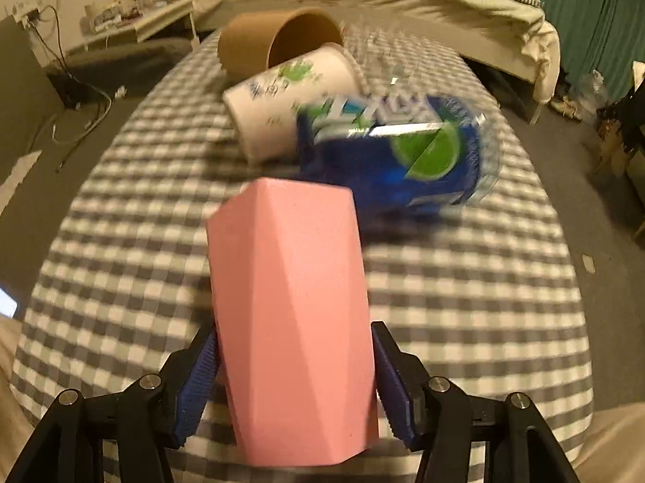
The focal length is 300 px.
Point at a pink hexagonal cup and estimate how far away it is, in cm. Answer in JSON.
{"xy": [291, 307], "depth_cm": 8.8}
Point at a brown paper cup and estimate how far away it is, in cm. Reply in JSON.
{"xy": [259, 40], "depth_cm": 18.0}
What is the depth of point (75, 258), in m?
0.16
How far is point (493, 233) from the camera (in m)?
0.17
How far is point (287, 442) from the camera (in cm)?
7.4
